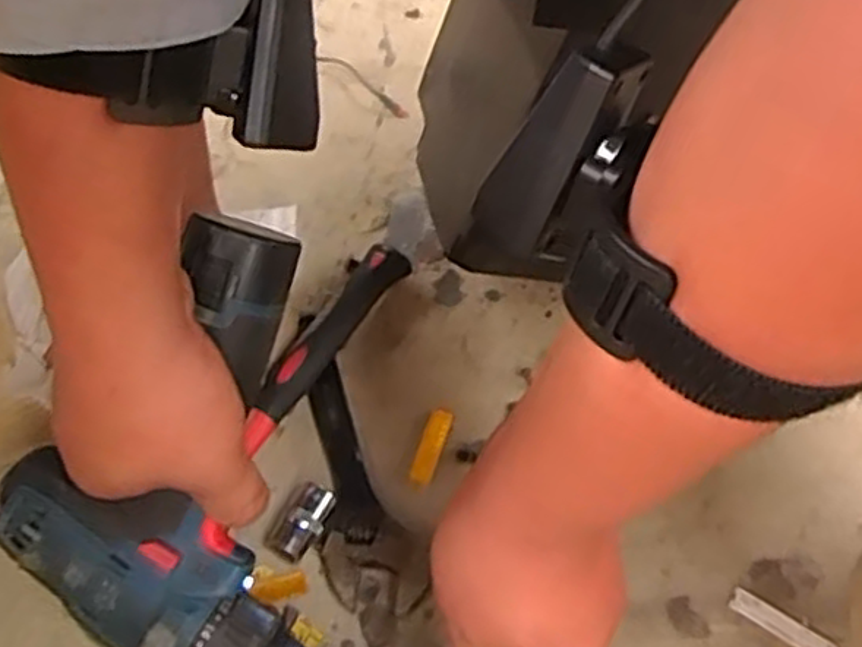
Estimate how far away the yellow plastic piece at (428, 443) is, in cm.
51.0
